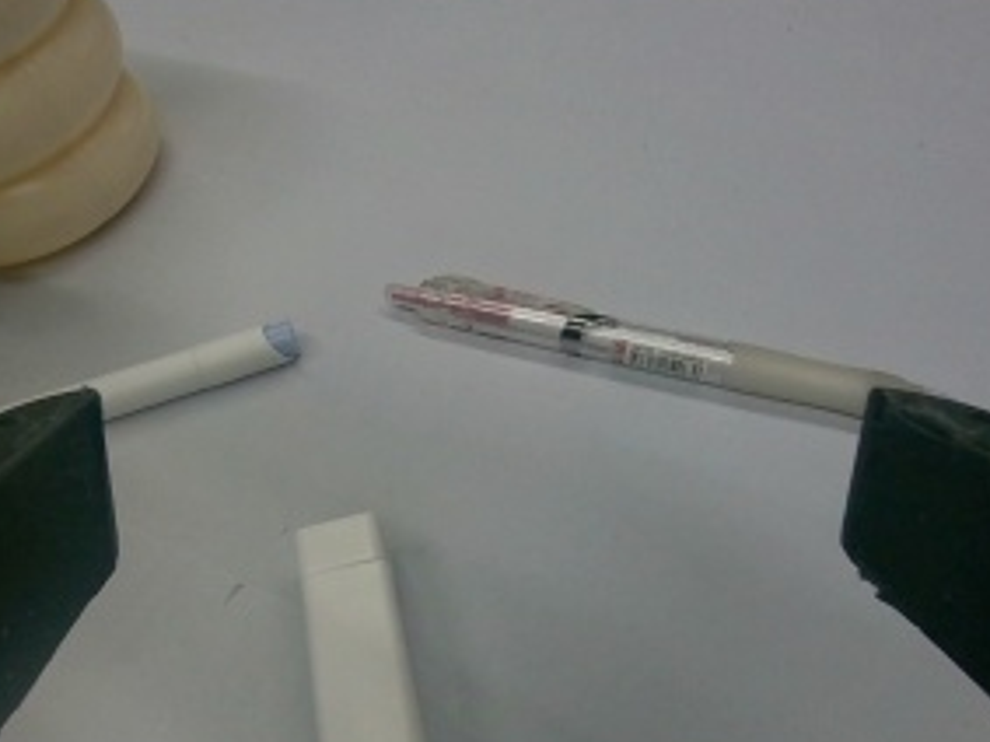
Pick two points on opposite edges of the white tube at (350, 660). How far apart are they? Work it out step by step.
Physical span ≈ 1.8 cm
Endpoints: (313, 668), (402, 649)
Apparent span = √((402 − 313)² + (668 − 649)²) = 91 px
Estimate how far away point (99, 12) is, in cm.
24.4
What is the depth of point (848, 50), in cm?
26.7
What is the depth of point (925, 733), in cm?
14.2
